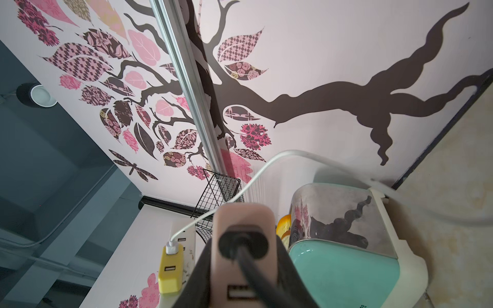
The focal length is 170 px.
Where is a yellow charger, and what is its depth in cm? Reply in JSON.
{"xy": [170, 276], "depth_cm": 20.9}
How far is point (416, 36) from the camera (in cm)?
22.3
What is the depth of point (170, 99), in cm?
43.4
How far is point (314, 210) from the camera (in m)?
0.350
